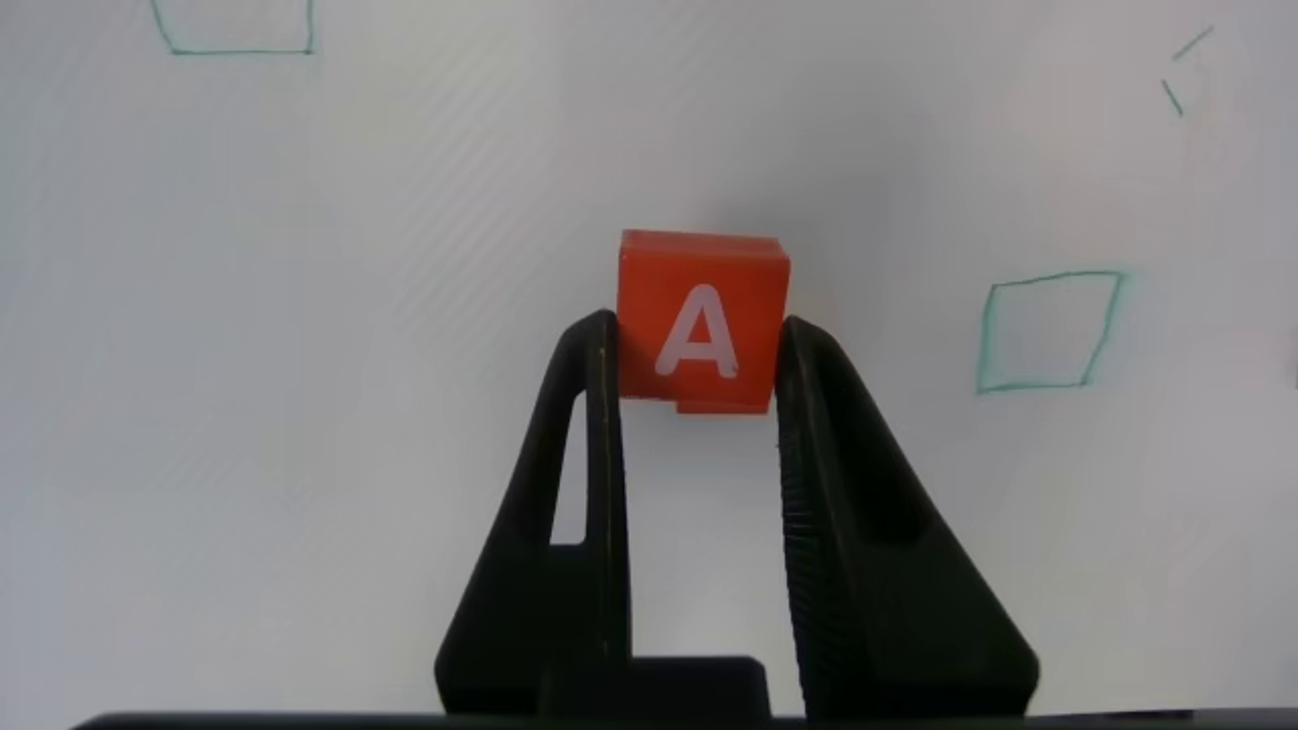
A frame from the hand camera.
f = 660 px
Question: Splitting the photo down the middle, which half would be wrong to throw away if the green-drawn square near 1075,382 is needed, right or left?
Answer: Right.

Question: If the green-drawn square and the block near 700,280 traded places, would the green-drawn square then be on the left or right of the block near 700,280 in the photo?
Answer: Left.

